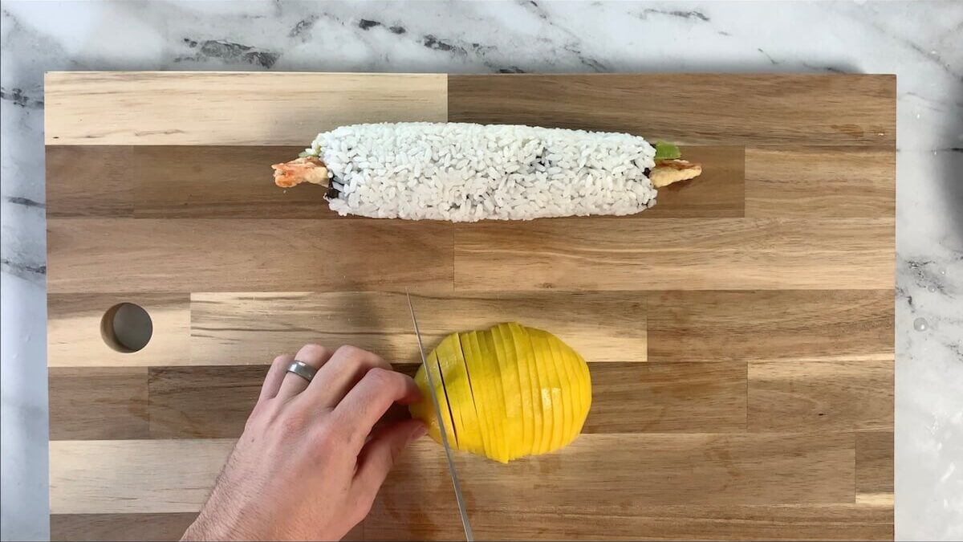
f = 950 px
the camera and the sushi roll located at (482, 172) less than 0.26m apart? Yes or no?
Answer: No
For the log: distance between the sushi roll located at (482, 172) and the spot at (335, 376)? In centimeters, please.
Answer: That's roughly 14.3cm.
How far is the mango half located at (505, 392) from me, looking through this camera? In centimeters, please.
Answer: Looks like 54.1cm.
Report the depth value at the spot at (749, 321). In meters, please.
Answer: Close to 0.583m.
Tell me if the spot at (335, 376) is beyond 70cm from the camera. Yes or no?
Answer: No
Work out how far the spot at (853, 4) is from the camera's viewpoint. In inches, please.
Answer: It's roughly 23.6in from the lens.
